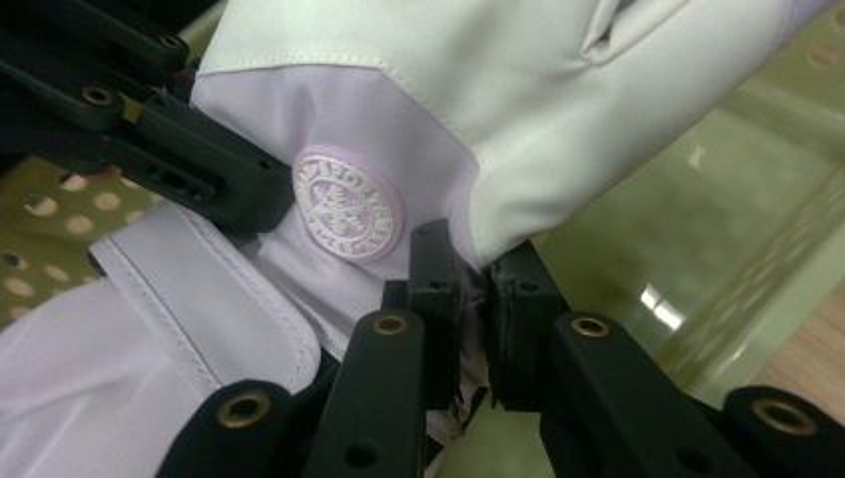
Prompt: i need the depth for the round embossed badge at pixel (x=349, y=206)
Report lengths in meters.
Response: 0.092 meters

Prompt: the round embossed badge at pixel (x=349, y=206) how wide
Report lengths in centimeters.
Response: 2.2 centimeters

